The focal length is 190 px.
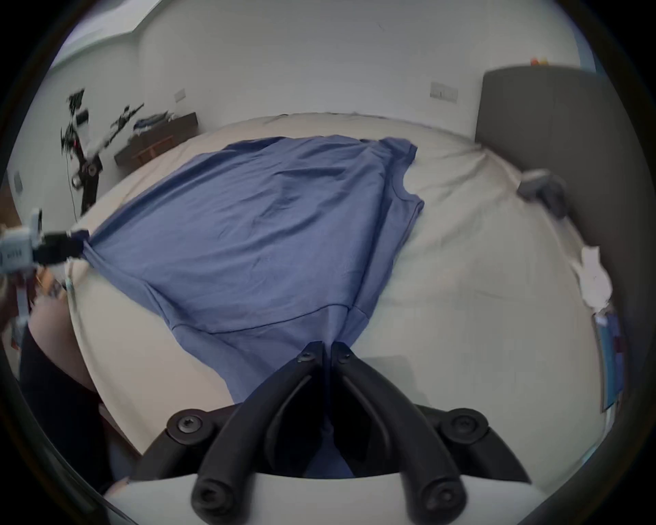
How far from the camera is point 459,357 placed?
101 millimetres

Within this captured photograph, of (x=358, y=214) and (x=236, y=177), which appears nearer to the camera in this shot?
(x=358, y=214)

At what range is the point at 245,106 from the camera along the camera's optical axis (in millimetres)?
1089

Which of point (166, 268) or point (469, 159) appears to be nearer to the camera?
point (166, 268)

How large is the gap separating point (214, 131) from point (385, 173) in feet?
4.698

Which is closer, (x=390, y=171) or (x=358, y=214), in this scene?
(x=358, y=214)

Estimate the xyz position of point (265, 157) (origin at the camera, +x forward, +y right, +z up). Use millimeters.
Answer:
(341, -127, 213)

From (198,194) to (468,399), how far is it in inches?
16.29

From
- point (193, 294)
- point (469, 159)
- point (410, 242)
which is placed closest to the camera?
point (193, 294)

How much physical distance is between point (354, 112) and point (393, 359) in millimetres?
1369

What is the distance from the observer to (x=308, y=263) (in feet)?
0.512

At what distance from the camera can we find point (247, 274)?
156mm

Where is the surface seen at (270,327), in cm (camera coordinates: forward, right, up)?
(12.5, -4.0, -4.4)

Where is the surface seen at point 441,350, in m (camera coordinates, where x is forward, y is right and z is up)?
(0.106, 0.076, -0.059)

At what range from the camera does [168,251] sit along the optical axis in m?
0.186

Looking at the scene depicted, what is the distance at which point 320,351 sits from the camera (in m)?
0.095

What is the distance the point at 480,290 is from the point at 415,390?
0.104 m

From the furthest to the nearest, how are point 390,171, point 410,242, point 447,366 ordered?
point 390,171 → point 410,242 → point 447,366

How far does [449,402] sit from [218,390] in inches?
5.85

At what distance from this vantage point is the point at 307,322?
0.123m

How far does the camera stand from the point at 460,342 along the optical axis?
0.353 feet

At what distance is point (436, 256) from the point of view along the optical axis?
6.34 inches

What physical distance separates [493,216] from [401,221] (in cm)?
16.4
